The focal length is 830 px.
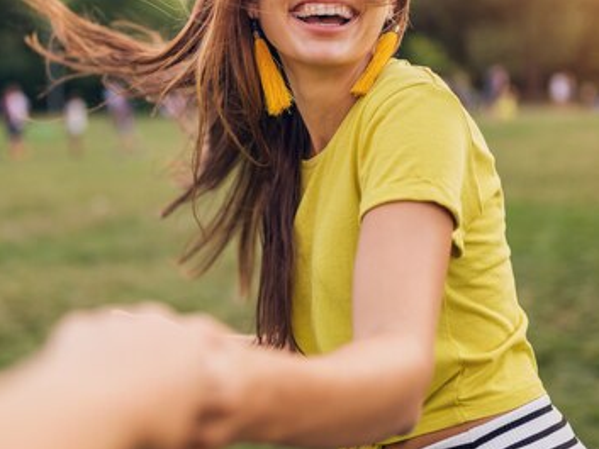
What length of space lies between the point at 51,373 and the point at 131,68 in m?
2.21

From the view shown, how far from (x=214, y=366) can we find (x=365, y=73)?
46.1 inches

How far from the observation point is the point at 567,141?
25.1 meters

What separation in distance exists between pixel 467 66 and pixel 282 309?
5970 centimetres

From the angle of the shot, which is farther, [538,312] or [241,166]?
[538,312]

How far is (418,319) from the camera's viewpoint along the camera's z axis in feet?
4.46

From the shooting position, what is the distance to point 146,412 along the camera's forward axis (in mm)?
896

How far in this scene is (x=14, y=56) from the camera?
2794 inches

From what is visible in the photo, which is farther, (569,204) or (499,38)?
(499,38)

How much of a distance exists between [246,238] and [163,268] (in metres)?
7.51

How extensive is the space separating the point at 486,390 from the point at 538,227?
10.2 metres

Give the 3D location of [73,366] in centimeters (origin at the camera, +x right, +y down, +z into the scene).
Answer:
(-25, 16, 90)

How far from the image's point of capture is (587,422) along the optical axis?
17.3 ft

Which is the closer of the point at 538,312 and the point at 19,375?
the point at 19,375

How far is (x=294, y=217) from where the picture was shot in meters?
2.25

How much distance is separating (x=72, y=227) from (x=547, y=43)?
4911 cm

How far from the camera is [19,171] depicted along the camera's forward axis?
21.8 m

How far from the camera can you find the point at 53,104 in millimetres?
72397

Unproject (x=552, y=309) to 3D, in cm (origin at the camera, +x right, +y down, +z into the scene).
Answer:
(225, 75, 775)

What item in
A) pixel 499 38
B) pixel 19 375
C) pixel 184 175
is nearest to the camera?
pixel 19 375

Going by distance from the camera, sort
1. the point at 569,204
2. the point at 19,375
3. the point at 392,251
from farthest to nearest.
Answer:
1. the point at 569,204
2. the point at 392,251
3. the point at 19,375

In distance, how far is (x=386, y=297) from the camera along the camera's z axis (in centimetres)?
139

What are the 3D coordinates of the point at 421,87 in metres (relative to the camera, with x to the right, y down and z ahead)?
(0.25, -0.29, 1.75)
